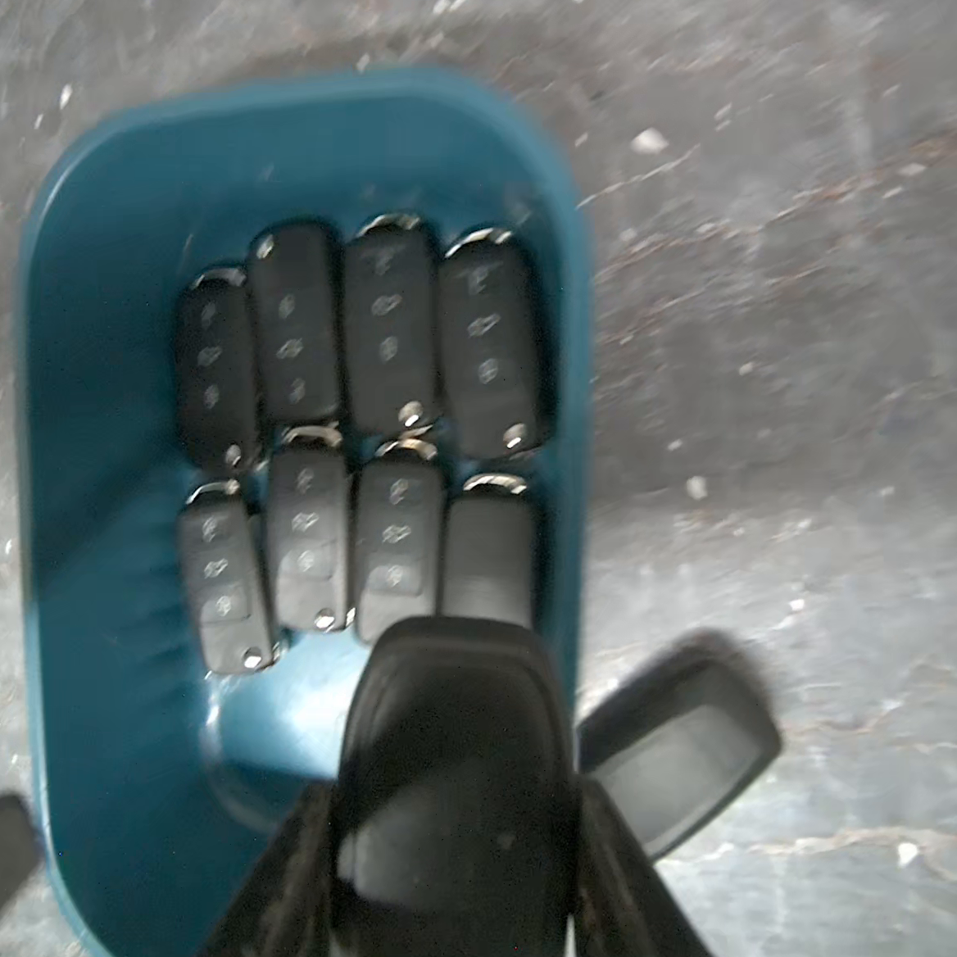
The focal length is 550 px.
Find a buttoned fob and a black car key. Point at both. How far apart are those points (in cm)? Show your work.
Buttoned fob: at (400, 497), depth ≈ 18.9 cm
Black car key: at (290, 255), depth ≈ 19.1 cm
Offset across the image ≈ 8.7 cm
Depth offset = 19.1 - 18.9 = 0.2 cm
Straight-line distance = sqrt(offset across the image^2 + depth offset^2) = sqrt(8.7^2 + 0.2^2) = 8.7 cm
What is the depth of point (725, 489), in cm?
18.2
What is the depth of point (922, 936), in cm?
17.9
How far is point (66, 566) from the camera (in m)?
0.180
